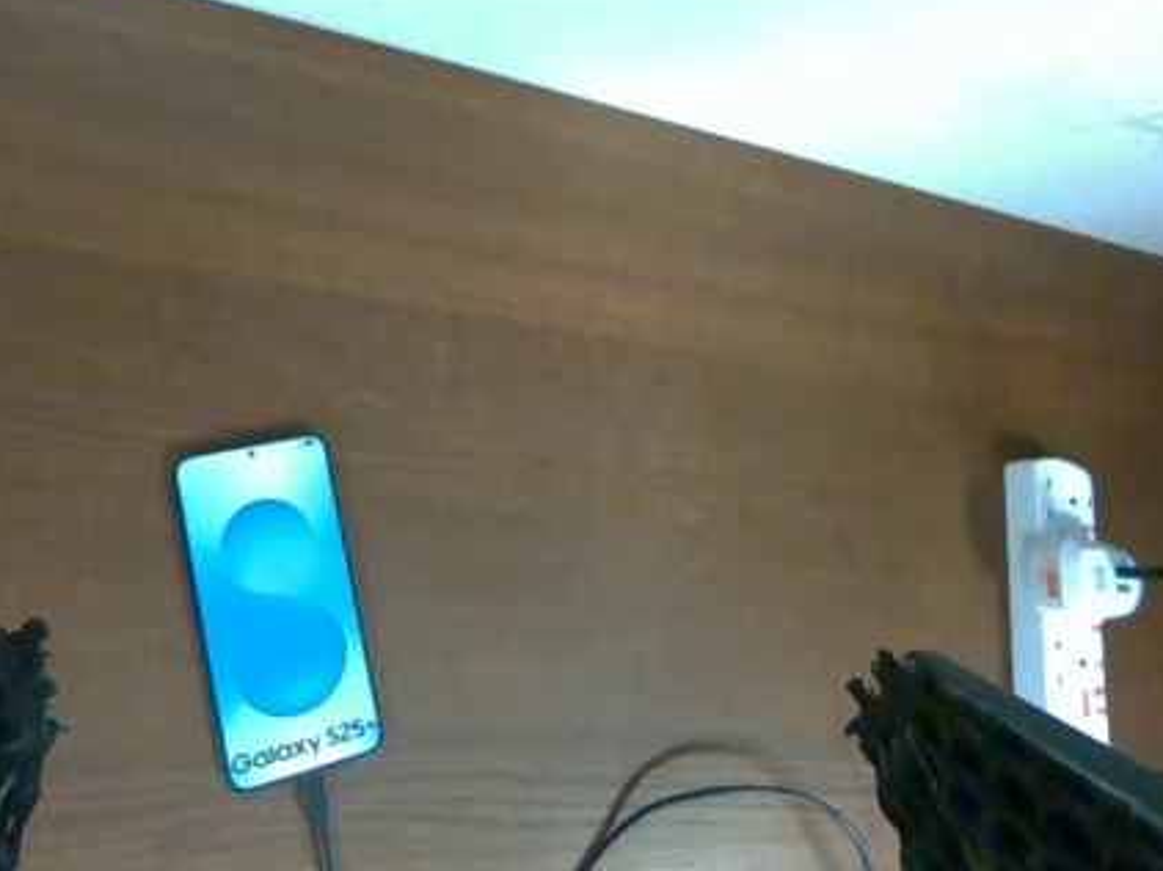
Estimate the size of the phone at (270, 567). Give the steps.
Physical span ≈ 15.7 cm
Endpoints: (248, 444), (307, 769)
Span in pixels = √((307 − 248)² + (769 − 444)²) = 330 px
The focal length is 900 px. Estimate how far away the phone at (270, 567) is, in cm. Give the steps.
Depth = focal length × physical span / span in pixels = 900 × 15.7 / 330 = 42.8 cm
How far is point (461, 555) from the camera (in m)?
0.48
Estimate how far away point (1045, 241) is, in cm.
71.2
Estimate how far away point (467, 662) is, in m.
0.47
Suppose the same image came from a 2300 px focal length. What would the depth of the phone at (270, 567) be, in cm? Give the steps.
Depth = focal length × physical span / span in pixels = 2300 × 15.7 / 330 = 109.4 cm
